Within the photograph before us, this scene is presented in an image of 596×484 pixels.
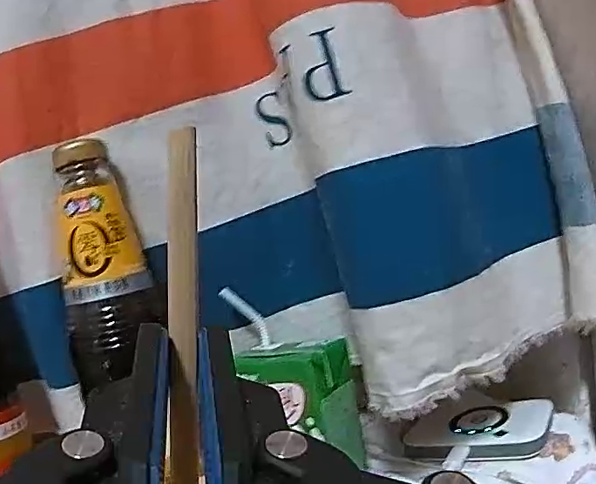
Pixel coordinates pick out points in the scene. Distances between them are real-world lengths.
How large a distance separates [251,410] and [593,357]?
0.973 feet

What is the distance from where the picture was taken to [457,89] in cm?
28.3

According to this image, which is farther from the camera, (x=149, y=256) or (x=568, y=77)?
(x=149, y=256)

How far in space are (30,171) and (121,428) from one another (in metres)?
0.246

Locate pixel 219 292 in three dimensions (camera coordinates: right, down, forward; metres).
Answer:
(-0.047, 0.031, 0.322)

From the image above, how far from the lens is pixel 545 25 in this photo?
0.879 ft

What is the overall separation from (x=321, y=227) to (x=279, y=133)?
0.064 meters

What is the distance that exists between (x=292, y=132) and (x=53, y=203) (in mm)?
150

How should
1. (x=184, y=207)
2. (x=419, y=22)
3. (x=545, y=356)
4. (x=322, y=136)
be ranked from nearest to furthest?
(x=184, y=207), (x=322, y=136), (x=419, y=22), (x=545, y=356)

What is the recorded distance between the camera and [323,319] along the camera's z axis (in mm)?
333

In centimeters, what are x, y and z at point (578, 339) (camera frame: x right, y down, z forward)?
(18.8, 6.6, 31.5)

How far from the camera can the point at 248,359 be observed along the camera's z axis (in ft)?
0.967

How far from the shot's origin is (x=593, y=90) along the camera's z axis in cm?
25.0

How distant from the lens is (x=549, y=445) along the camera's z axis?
0.301 m

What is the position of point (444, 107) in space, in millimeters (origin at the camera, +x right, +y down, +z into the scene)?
(81, -70, 276)

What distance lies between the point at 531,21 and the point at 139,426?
282 millimetres

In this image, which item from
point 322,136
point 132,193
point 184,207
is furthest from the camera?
point 132,193

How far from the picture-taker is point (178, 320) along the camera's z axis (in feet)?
0.408

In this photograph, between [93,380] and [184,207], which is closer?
[184,207]

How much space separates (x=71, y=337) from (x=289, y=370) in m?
0.119

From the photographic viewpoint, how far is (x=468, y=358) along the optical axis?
247 millimetres

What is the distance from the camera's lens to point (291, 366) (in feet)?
0.898

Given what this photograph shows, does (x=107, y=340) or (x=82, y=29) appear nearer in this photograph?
(x=107, y=340)
